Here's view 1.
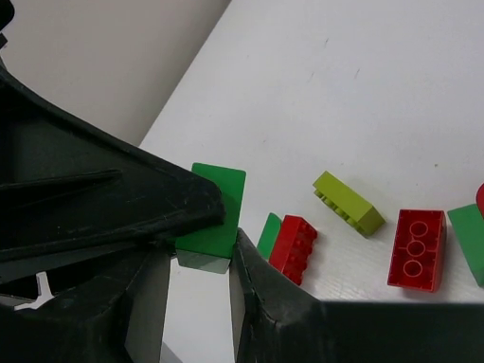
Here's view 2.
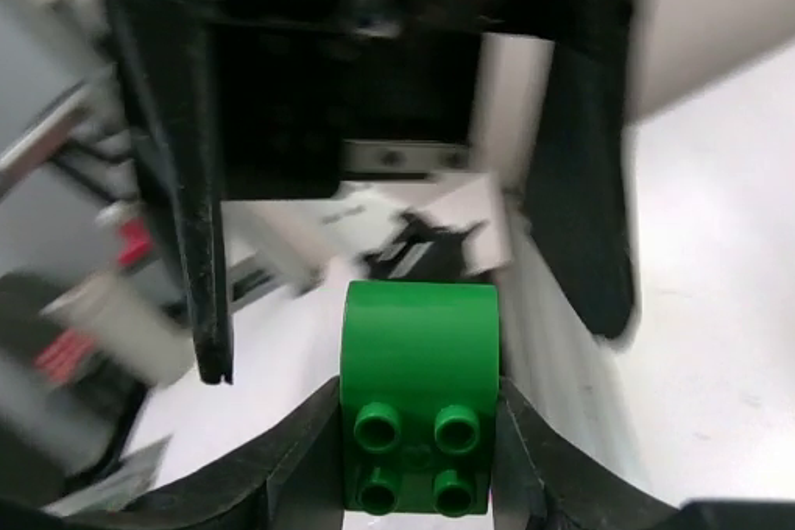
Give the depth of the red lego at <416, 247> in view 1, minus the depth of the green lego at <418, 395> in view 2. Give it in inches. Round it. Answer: 6
